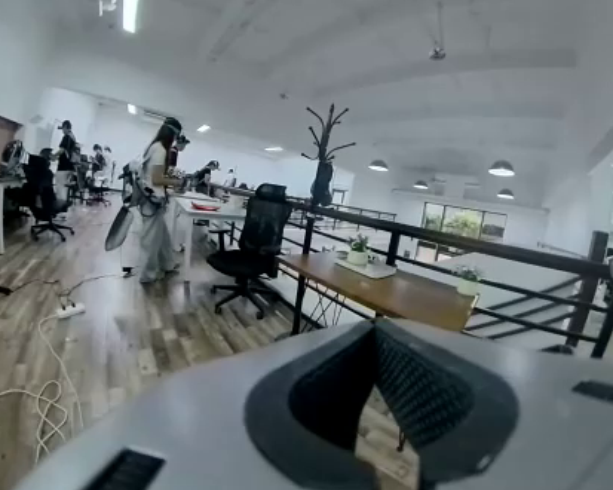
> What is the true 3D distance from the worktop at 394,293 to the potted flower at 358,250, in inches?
16.0 inches
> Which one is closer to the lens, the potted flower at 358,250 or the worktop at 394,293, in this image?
The worktop
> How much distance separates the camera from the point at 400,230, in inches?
55.1 inches
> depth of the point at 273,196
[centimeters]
224.8 centimeters
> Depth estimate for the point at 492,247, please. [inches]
37.3 inches
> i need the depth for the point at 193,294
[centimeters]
223.1 centimeters
